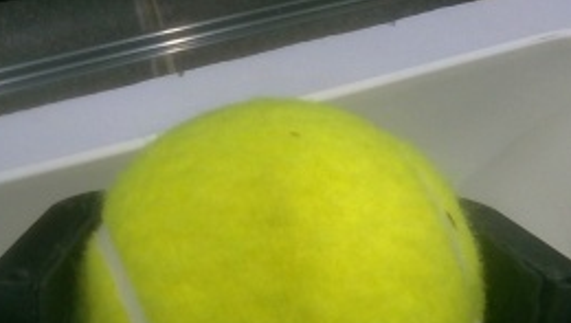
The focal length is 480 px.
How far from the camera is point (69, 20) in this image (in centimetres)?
115.1

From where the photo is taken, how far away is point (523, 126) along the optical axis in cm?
17.6

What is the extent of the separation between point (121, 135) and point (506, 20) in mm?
229

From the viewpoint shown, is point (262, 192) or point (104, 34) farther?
point (104, 34)

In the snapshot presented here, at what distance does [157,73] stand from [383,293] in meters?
1.147

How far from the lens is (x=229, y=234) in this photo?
6.6 cm

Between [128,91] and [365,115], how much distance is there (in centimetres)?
15.0

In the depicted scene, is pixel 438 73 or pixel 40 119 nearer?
pixel 438 73

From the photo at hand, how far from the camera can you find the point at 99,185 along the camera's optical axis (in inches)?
4.66

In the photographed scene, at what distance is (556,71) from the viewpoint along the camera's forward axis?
0.515 ft

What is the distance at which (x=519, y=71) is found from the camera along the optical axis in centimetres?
15.3

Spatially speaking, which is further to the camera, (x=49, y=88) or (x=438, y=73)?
(x=49, y=88)

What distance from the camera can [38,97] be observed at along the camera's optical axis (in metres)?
1.047

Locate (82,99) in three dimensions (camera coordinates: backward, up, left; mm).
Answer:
(-239, 32, 106)

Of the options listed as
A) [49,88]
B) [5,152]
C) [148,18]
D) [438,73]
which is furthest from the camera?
[148,18]

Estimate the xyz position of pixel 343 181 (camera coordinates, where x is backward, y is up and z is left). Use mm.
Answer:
(-70, -3, -8)

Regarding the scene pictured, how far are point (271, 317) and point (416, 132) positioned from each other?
0.359 ft

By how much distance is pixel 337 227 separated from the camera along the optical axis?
0.067 meters

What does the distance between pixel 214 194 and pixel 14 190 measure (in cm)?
7.0

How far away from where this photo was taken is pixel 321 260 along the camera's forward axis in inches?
2.57

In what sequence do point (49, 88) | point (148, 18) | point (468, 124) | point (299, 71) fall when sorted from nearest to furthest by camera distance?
point (468, 124) < point (299, 71) < point (49, 88) < point (148, 18)

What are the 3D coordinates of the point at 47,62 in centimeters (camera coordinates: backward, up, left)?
(-106.0, 23.1, 55.3)

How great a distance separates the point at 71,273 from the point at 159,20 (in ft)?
3.948
